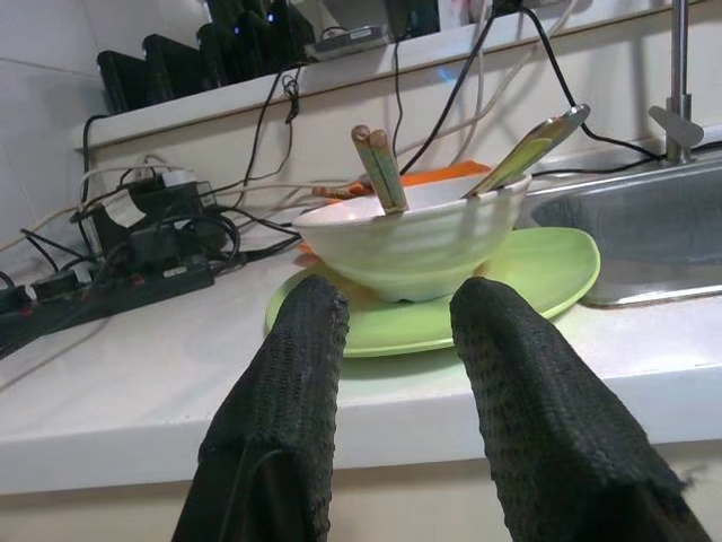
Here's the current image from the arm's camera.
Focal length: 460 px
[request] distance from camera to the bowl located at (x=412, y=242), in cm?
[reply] ~25.8 centimeters
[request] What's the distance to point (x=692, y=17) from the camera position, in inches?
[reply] ~24.5 inches
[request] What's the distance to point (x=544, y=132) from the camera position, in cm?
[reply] ~21.1 centimeters
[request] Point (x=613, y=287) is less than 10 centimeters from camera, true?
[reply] no
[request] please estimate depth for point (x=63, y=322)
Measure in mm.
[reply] ~466 millimeters
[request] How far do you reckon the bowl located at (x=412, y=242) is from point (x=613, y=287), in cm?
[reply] ~11.7 centimeters
